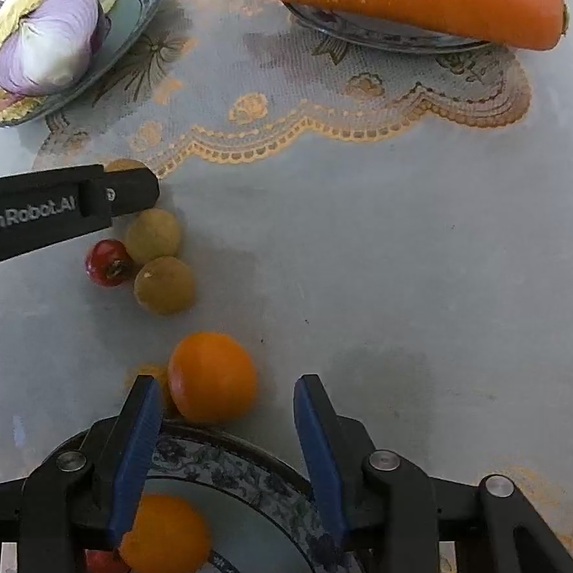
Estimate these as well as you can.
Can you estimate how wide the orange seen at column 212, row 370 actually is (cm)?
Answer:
3 cm.
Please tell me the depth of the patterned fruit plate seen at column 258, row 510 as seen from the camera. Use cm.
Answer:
13 cm.
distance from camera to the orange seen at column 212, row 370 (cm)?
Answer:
13 cm.
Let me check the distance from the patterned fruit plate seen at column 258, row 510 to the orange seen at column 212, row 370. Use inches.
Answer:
2 in.
